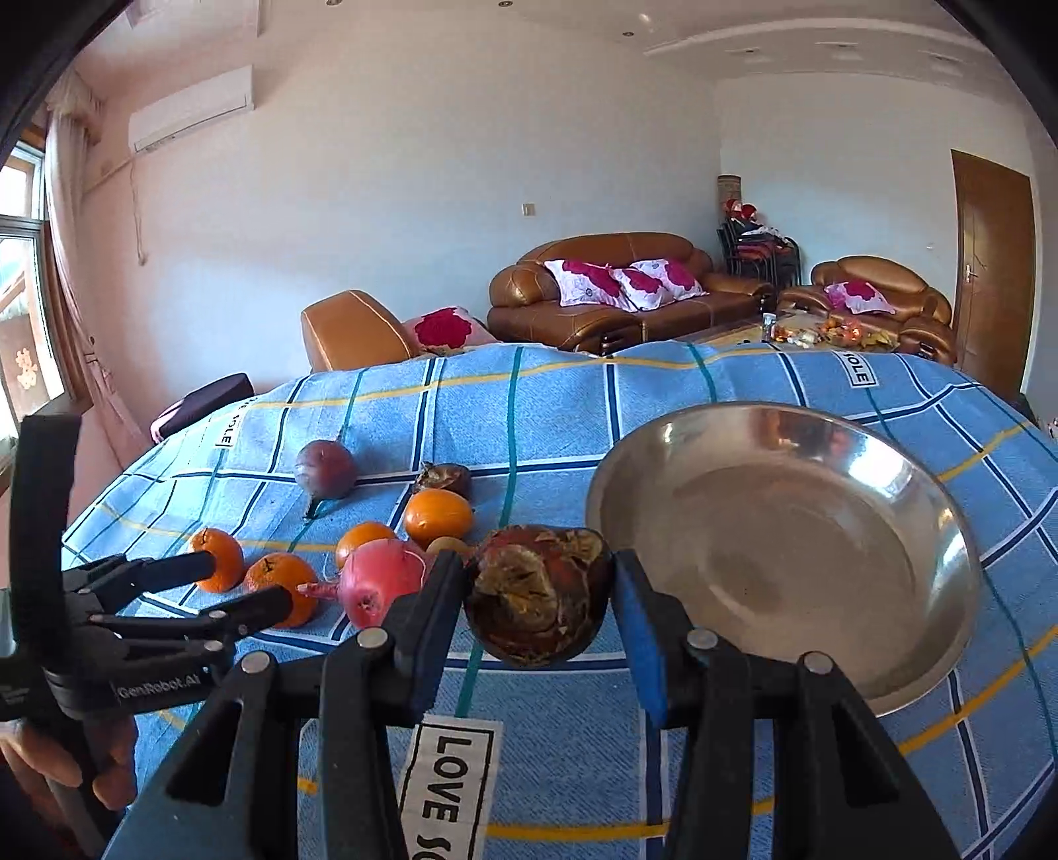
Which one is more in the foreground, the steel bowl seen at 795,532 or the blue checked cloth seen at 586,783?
The blue checked cloth.
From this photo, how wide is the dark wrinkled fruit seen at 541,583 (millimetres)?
38 millimetres.
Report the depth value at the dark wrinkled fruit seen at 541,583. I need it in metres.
0.103 metres.
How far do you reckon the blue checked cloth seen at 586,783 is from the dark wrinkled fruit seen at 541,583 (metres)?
0.091 metres.
